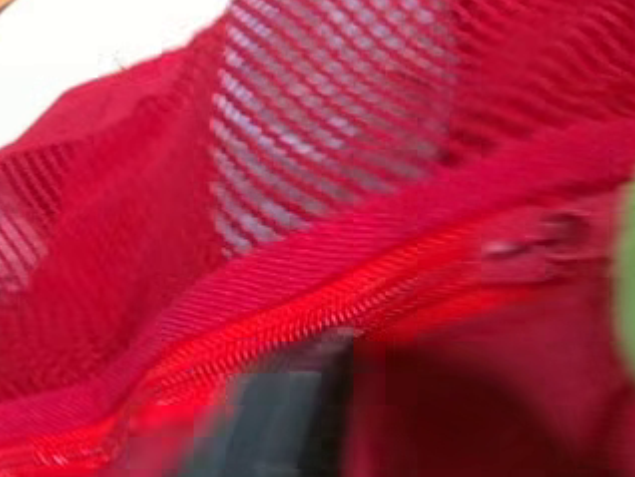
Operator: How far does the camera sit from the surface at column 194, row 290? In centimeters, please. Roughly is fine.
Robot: Somewhere near 14 cm.
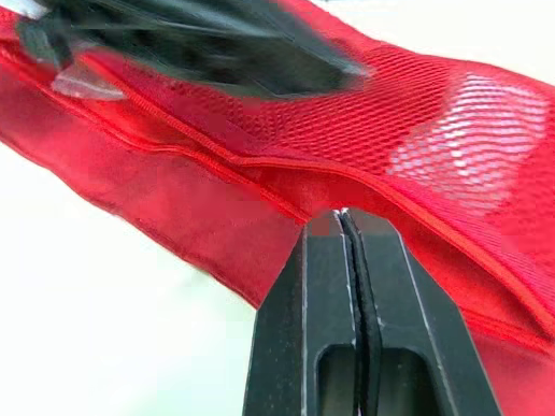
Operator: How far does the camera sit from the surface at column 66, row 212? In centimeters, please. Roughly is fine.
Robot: Somewhere near 18 cm.
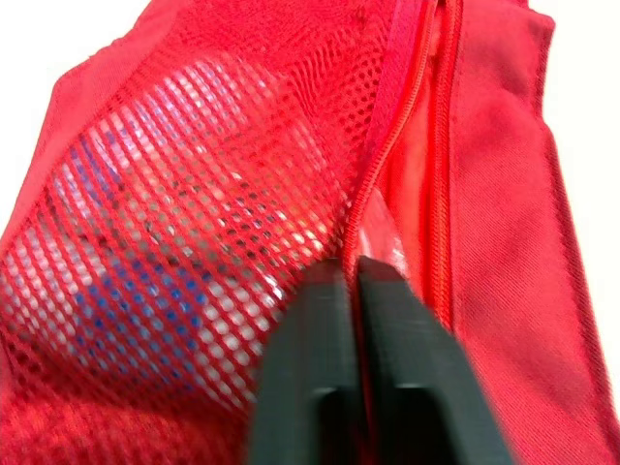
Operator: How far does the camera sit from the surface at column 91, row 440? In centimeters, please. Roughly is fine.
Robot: Somewhere near 8 cm.
